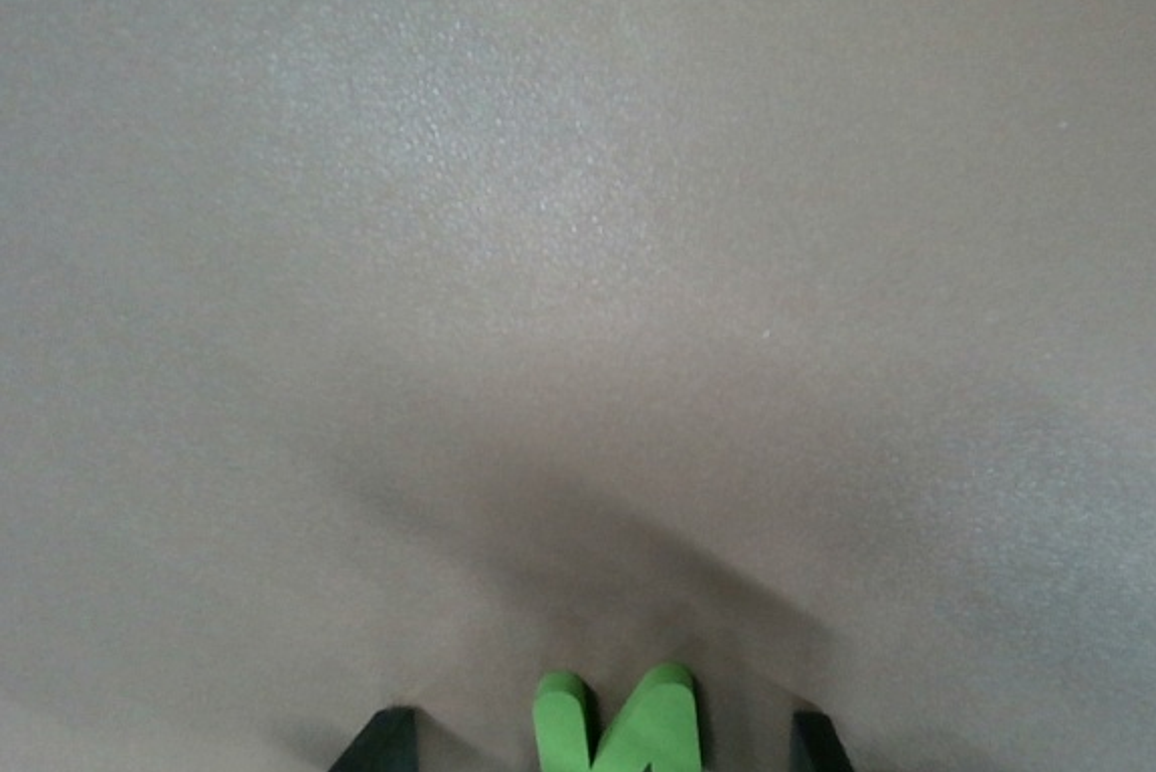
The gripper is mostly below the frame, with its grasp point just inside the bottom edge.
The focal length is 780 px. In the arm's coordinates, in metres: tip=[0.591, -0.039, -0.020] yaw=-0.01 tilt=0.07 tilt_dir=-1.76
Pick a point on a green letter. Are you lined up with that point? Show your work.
Green letter: pixel (655, 728)
Spot straight below the gripper: (601, 769)
Offset right in the image ~ 0.012 m
Offset up in the image ~ 0.019 m
Image right, in the arm's axes = (cos(yaw), sin(yaw)) = (cos(-0.01), sin(-0.01)) = (1.000, -0.010)
Image up, in the arm's axes = (-sin(yaw), cos(yaw)) = (0.010, 1.000)
Move = offset right * image right + offset up * image up = 0.012 * (1.000, -0.010) + 0.019 * (0.010, 1.000) = (0.012, 0.019) m
New position = tip + move = (0.591, -0.039) + (0.012, 0.019) = (0.603, -0.020) m
Length of the move = sqrt(0.012**2 + 0.019**2) = 0.022 m
Lined up (within 0.02 m)? 0.022 >= 0.02, so no
